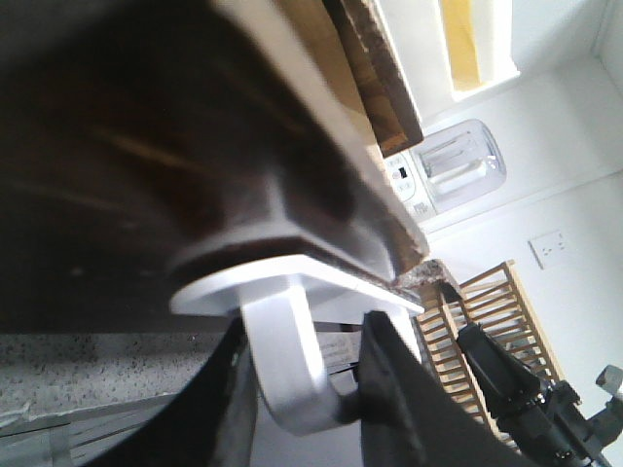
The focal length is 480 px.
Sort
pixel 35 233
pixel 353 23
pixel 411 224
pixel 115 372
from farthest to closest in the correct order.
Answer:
pixel 115 372
pixel 353 23
pixel 411 224
pixel 35 233

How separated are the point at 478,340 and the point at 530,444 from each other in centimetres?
9.2

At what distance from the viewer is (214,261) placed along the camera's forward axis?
9.6 centimetres

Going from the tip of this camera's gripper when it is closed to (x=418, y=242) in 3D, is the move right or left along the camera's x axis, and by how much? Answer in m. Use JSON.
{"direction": "right", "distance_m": 0.030}

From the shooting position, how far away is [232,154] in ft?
0.21

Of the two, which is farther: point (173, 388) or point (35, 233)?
point (173, 388)

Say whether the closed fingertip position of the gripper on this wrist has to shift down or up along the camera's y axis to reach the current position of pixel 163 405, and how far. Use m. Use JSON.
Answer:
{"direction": "down", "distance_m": 0.085}

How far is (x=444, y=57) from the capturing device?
0.31 metres

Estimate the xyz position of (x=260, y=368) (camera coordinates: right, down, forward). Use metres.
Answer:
(-0.010, 0.029, 0.091)

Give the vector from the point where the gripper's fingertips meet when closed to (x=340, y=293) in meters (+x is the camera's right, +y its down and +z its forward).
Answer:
(0.008, -0.013, 0.006)

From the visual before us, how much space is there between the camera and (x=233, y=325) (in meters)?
0.10

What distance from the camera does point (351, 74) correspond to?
0.29 metres

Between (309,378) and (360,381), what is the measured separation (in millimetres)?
23

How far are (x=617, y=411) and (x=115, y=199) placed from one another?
0.48m

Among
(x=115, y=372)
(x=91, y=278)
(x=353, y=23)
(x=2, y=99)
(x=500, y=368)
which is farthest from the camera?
(x=500, y=368)

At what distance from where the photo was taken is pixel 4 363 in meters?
0.21

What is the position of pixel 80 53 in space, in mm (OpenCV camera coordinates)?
(-21, -15, 45)

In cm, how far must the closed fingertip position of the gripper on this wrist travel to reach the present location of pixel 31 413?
16.7

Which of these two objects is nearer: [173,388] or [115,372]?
[115,372]

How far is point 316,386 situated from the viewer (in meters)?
0.09

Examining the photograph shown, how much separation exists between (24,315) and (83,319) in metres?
0.01

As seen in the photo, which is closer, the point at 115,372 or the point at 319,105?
the point at 319,105

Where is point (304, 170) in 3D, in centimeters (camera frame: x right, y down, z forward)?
(-0.1, -0.6, 7.1)

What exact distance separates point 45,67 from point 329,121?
0.107 ft

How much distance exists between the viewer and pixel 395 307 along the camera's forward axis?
0.673 ft

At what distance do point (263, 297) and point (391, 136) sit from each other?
0.29 metres

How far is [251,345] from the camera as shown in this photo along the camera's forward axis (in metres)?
0.09
